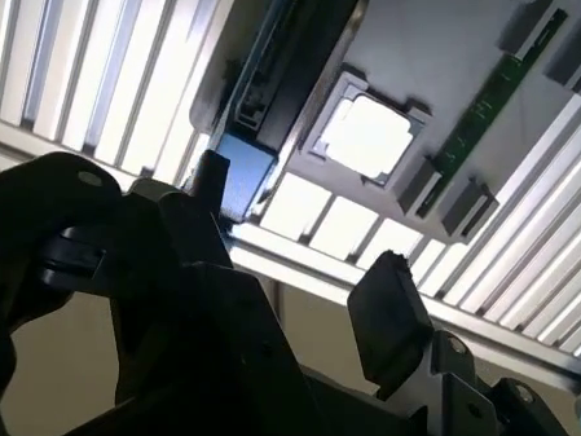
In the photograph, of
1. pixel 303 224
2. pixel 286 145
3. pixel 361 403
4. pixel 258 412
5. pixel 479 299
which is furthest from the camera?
pixel 479 299

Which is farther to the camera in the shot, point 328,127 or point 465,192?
point 465,192

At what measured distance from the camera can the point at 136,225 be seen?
0.328 feet

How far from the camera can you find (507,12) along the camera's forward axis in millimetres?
296

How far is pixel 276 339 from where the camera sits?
3.13 inches

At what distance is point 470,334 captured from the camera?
1.383 feet

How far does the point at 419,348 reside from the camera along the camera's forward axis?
11.5 cm

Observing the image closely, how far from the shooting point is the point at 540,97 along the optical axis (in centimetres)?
31.8

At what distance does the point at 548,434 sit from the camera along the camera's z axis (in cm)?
9.6

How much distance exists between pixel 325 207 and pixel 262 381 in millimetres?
293

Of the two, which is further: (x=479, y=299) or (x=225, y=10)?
(x=479, y=299)

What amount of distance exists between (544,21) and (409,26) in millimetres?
70

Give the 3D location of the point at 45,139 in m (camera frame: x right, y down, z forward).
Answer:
(-0.160, -0.051, 0.334)

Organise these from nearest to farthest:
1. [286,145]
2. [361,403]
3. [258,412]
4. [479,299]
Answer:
[258,412], [361,403], [286,145], [479,299]

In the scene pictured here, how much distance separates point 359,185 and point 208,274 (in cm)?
26.4

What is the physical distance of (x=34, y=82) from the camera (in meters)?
0.315

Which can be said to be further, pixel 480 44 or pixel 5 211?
pixel 480 44

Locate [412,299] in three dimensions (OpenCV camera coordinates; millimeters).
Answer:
(30, 20, 124)

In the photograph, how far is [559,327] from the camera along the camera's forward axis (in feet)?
1.358

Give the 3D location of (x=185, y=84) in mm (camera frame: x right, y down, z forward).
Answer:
(-65, -81, 318)

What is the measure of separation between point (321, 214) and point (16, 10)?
22.4 cm

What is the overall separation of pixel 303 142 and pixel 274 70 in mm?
156

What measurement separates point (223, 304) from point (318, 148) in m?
0.245
